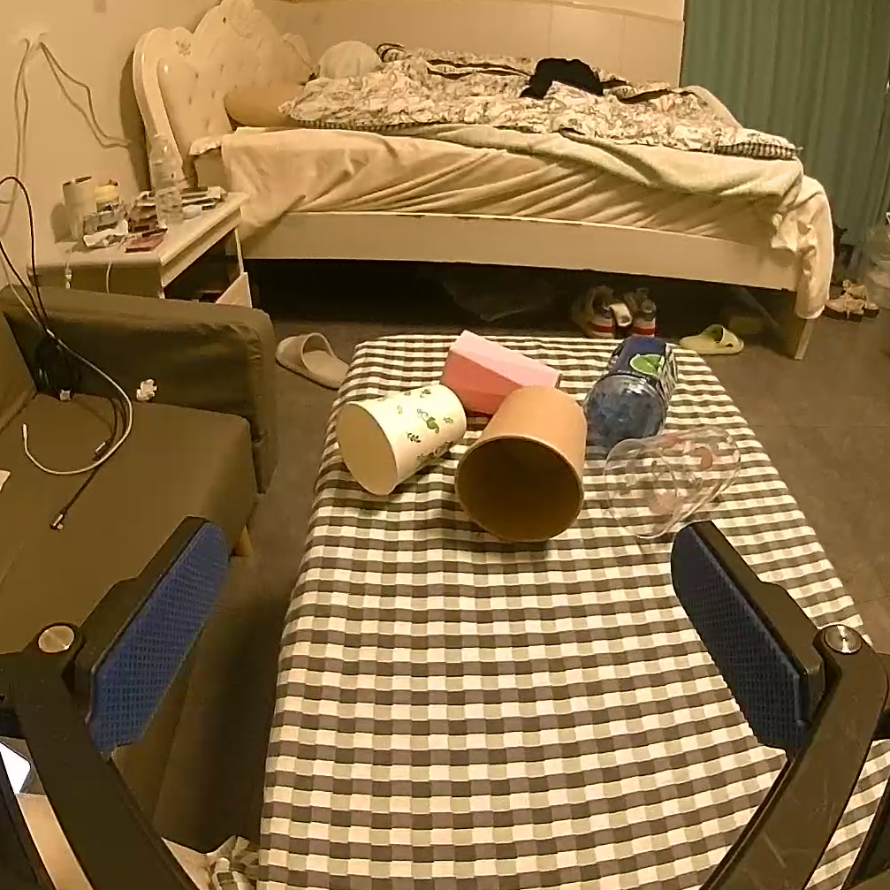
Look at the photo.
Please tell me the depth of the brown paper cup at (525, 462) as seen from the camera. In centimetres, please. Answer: I'd say 38.7cm.
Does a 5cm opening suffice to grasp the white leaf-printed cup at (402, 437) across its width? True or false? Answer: false
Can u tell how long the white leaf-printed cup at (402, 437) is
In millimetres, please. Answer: I'd say 99mm.
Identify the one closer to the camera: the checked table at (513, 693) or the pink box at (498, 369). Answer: It's the checked table.
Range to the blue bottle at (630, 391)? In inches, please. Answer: Somewhere near 16.8in.
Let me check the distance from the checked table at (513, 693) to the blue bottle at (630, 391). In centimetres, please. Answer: Roughly 25.6cm.
